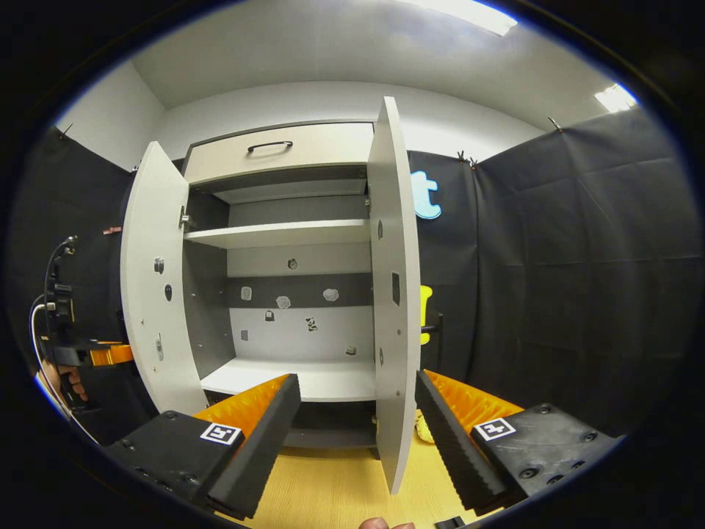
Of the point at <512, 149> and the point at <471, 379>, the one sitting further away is the point at <471, 379>.
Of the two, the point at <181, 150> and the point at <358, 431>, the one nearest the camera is the point at <358, 431>.
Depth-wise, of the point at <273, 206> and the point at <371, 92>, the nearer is the point at <273, 206>.
